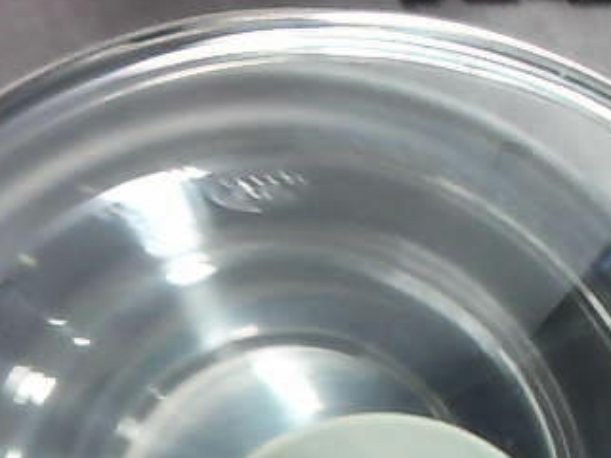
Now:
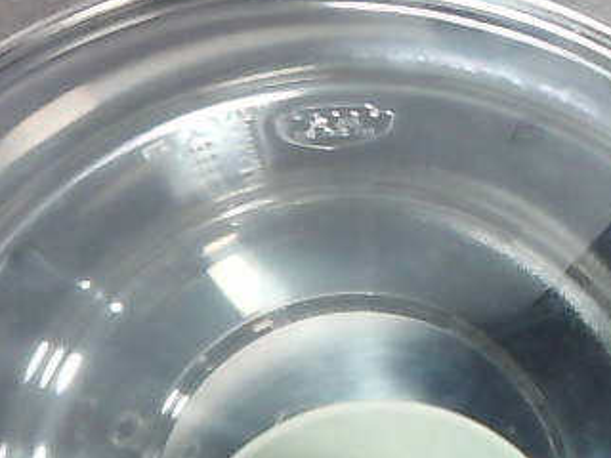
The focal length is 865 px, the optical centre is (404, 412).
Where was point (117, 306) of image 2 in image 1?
[83, 340]
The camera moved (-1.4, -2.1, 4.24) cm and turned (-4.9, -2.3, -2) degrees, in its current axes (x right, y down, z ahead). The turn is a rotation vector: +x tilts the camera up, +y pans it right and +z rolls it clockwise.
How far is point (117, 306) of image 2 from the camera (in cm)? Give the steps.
In image 1: (83, 340)
Lens distortion: small
Corrected for the turn = (83, 340) rotated by (4.9, 2.3, 2) degrees = (123, 256)
Parallax in y = 256 − 306 = -50 px
Pixels from centre = 256 − 412 = -156 px
Depth = (focal length × move down − pixels from centre × move ahead) / parallax = (865 × (-2.1) − (-156) × 4.24) / (-50) = (-1816.5 − (-661.44)) / (-50) = -1155.06 / (-50) = 23.1 cm
